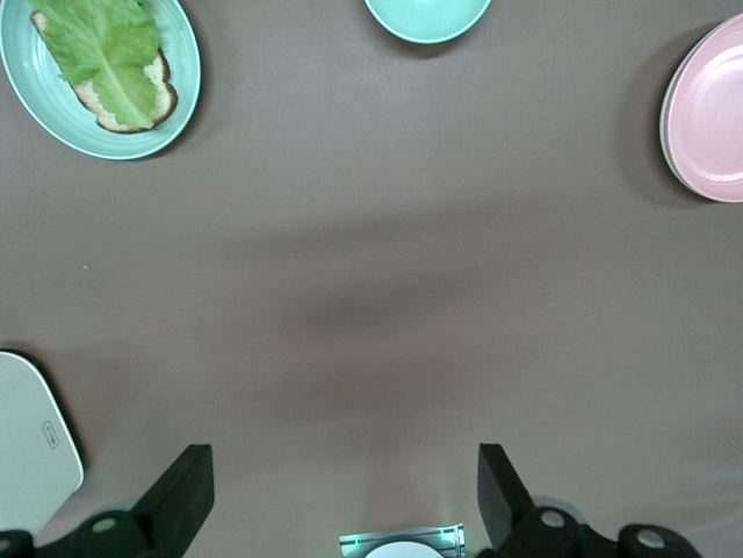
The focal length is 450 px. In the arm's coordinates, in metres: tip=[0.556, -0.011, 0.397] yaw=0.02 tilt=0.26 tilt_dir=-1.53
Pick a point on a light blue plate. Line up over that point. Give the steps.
Light blue plate: pixel (413, 20)
Where the gripper would land: (363, 223)
Gap right in the image ≈ 0.058 m
Gap up in the image ≈ 0.213 m
Image right, in the arm's axes = (cos(yaw), sin(yaw)) = (cos(0.02), sin(0.02)) = (1.000, 0.020)
Image up, in the arm's axes = (-sin(yaw), cos(yaw)) = (-0.020, 1.000)
Move = gap right · image right + gap up · image up = 0.058 · (1.000, 0.020) + 0.213 · (-0.020, 1.000) = (0.054, 0.214) m
New position = tip + move = (0.556, -0.011) + (0.054, 0.214) = (0.610, 0.203) m
Length of the move = √(0.054² + 0.214²) = 0.221 m
Lined up before moving (within 0.02 m)? 0.221 ≥ 0.02, so no
